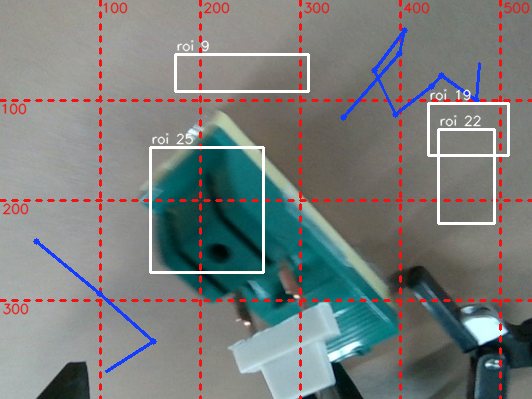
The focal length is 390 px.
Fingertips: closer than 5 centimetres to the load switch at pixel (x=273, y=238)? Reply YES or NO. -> NO.
